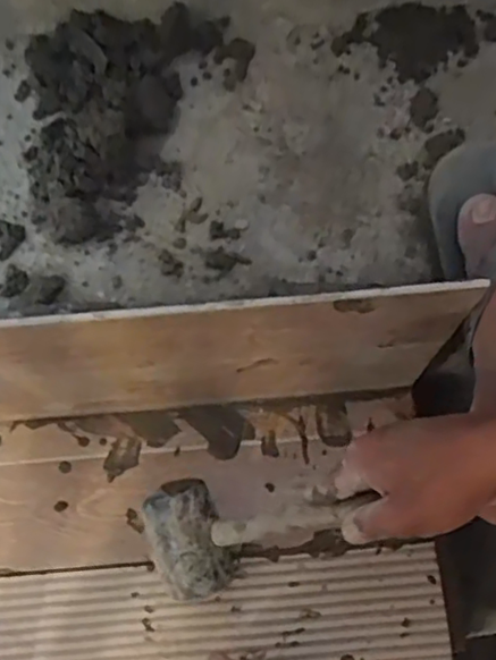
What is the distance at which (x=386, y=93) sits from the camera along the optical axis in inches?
23.27

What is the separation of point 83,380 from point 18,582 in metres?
0.192

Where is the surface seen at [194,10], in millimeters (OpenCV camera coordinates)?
(-41, -230, 590)

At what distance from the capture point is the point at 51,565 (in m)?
0.601

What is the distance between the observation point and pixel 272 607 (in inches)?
23.22

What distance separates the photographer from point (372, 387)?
2.128 ft

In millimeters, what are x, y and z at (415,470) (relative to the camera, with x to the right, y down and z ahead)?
(101, 86, 433)

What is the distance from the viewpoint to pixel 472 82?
594mm

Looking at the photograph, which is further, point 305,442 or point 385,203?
point 305,442

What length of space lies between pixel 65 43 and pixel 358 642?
0.522 m

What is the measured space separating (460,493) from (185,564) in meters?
0.225

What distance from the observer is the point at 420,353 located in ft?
1.898

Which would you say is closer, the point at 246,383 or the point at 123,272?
the point at 123,272

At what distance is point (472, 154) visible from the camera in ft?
1.741

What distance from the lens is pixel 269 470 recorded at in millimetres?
638

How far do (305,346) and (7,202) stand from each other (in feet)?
0.797

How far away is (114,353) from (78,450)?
0.552 ft

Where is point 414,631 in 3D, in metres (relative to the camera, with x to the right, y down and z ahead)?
(0.141, 0.254, 0.585)

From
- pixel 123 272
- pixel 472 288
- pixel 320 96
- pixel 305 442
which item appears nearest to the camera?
pixel 472 288

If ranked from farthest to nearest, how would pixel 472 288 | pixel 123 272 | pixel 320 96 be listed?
pixel 320 96 → pixel 123 272 → pixel 472 288

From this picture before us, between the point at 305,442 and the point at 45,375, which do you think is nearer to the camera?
the point at 45,375

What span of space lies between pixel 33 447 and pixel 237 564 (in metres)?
0.213

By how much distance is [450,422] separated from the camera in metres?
0.456
